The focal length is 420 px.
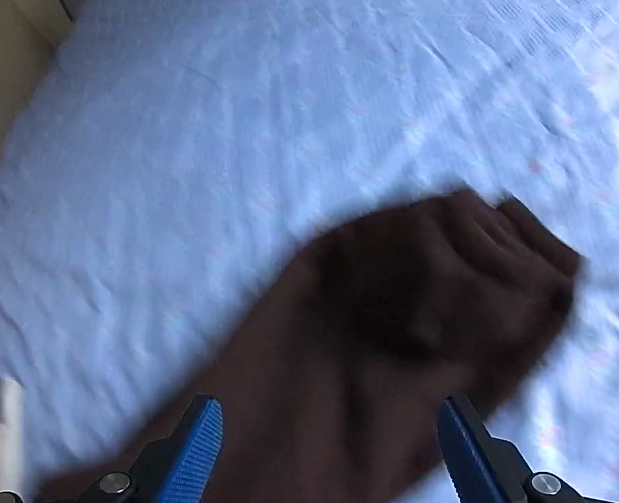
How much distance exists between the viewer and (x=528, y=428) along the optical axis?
0.827ft

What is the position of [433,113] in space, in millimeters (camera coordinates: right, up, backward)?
(125, 144, -401)

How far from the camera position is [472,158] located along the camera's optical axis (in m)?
0.362

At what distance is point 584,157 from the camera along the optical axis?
31.9 cm

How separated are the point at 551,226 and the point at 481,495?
29.8 centimetres

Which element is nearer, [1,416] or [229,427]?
[229,427]

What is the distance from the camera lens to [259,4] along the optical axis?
25.41 inches

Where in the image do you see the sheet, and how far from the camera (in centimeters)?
[457,59], 42.3 centimeters

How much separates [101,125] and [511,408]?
75.3 centimetres

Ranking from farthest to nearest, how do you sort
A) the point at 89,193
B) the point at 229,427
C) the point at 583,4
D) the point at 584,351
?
the point at 89,193 > the point at 583,4 > the point at 229,427 > the point at 584,351

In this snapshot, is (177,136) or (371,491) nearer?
(371,491)

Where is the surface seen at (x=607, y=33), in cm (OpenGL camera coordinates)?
(36.2, 28.3, -36.8)

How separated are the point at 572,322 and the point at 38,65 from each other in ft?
7.789

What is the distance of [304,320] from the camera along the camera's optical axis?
325mm

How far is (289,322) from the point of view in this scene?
327 millimetres

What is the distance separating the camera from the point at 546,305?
0.854ft

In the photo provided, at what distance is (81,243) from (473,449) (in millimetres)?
588

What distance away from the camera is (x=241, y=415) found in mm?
308
